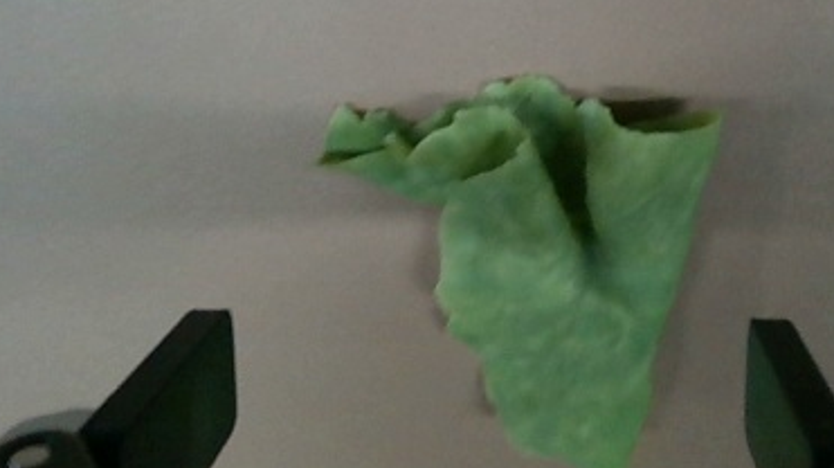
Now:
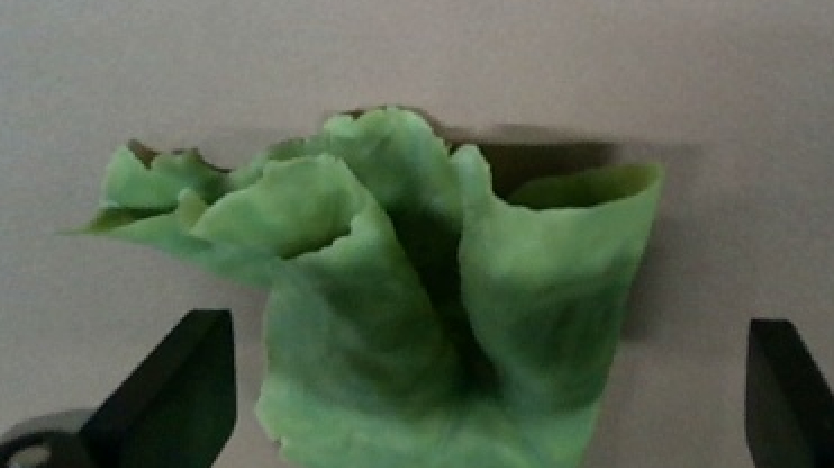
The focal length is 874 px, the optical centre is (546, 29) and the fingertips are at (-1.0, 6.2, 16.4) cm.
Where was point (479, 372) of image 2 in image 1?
[598, 253]
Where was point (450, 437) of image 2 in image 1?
[577, 301]
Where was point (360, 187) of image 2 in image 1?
[519, 126]
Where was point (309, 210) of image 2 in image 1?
[482, 144]
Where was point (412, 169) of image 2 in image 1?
[548, 115]
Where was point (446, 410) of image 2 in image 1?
[575, 280]
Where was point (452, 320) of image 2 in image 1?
[578, 221]
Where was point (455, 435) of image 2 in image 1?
[580, 299]
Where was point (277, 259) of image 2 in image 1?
[455, 180]
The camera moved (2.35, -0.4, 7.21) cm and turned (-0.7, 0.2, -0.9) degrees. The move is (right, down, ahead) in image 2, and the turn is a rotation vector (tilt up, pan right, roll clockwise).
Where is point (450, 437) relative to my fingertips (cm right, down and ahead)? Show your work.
In image 1: (577, 301)
Lens distortion: small
With the camera's turn undone = (577, 301) rotated by (0.7, -0.2, 0.9) degrees = (570, 290)
Shift in y = 290 - 437 = -147 px
Pixels from centre = 290 - 29 = 261 px
Depth = (focal length * move down - pixels from centre * move ahead) / shift = (874 * (-0.4) - 261 * 7.21) / (-147) = (-349.6 - 1881.81) / (-147) = -2231.41 / (-147) = 15.2 cm
Right of the camera = (x - centre x) * depth / focal length = (450 - 546) * 15.2 / 874 = -1.7 cm
Down from the camera = (y - centre y) * depth / focal length = (437 - 29) * 15.2 / 874 = 7.1 cm
Offset = (right, down, depth) - fingertips = (-1.7, 7.1, 15.2) - (-1.0, 6.2, 16.4) = (-0.7, 0.9, -1.2) cm
Between the fingers? yes
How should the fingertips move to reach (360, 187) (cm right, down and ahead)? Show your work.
In image 1: (519, 126)
Lens distortion: small
With the camera's turn undone = (519, 126) rotated by (0.7, -0.2, 0.9) degrees = (515, 115)
Shift in x = 515 - 360 = 155 px
Pixels from centre = 515 - 546 = -31 px
Depth = (focal length * move right - pixels from centre * move ahead) / shift = (874 * 2.35 - (-31) * 7.21) / 155 = (2053.9 - (-223.51)) / 155 = 2277.41 / 155 = 14.7 cm
Right of the camera = (x - centre x) * depth / focal length = (360 - 546) * 14.7 / 874 = -3.1 cm
Down from the camera = (y - centre y) * depth / focal length = (187 - 29) * 14.7 / 874 = 2.7 cm
Offset = (right, down, depth) - fingertips = (-3.1, 2.7, 14.7) - (-1.0, 6.2, 16.4) = (-2.1, -3.5, -1.7) cm
Between the fingers? no
